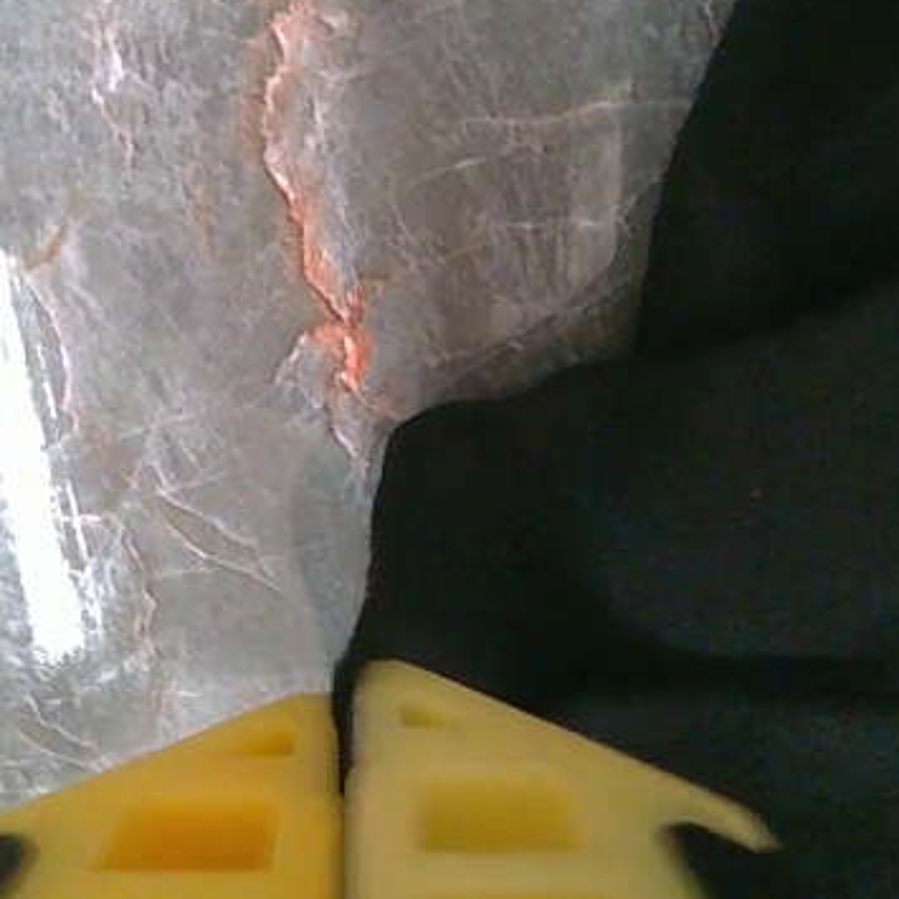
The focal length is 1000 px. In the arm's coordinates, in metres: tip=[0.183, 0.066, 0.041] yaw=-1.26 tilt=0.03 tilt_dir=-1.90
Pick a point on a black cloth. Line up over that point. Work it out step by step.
Black cloth: pixel (814, 550)
Going straight down, the gripper lands at: (339, 504)
Error right in the picture ~ 0.052 m
Error up in the picture ~ 0.003 m
Picture right, in the arm's axes = (cos(yaw), sin(yaw)) = (cos(-1.26), sin(-1.26)) = (0.306, -0.952)
Picture up, in the arm's axes = (-sin(yaw), cos(yaw)) = (0.952, 0.306)
Move = error right * picture right + error up * picture up = 0.052 * (0.306, -0.952) + 0.003 * (0.952, 0.306) = (0.019, -0.049) m
Target = tip + move = (0.183, 0.066) + (0.019, -0.049) = (0.202, 0.017) m
Distance to move = sqrt(0.019**2 + (-0.049)**2) = 0.053 m
Lined up before moving (within 0.02 m)? 0.053 >= 0.02, so no
